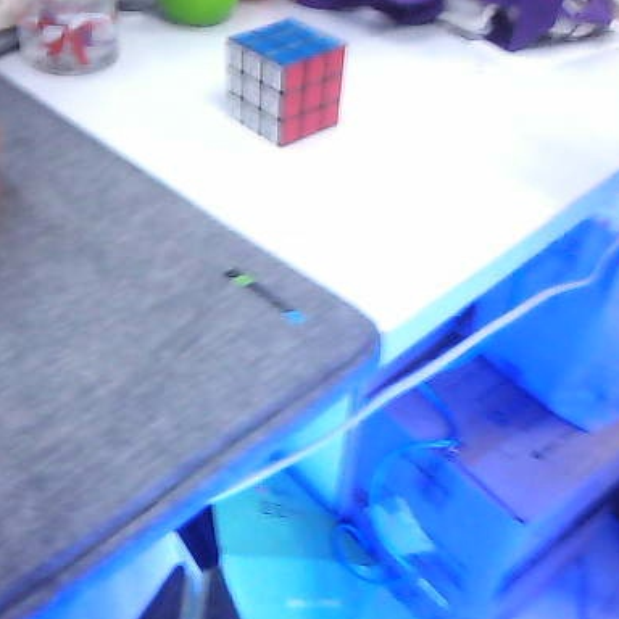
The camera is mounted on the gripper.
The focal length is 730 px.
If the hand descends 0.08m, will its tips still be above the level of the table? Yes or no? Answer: yes
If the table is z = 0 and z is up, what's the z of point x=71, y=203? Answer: approx. 0.022m
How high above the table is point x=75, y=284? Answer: approx. 0.024m
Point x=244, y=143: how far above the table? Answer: approx. 0.000m
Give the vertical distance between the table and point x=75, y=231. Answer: approx. 0.022m
